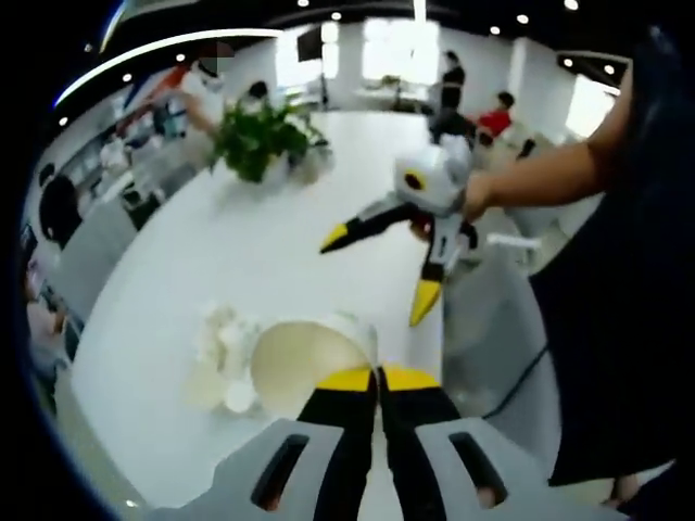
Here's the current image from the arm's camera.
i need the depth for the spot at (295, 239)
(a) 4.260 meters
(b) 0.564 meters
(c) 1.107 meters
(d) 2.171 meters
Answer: b
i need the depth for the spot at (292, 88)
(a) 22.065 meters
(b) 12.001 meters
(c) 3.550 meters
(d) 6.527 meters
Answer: c
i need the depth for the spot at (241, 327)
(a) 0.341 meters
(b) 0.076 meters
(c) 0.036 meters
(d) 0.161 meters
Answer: a
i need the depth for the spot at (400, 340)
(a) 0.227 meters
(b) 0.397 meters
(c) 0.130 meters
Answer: b
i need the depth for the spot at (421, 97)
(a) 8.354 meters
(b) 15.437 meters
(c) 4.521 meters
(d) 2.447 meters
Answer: d
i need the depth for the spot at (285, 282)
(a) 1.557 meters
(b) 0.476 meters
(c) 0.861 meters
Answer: b
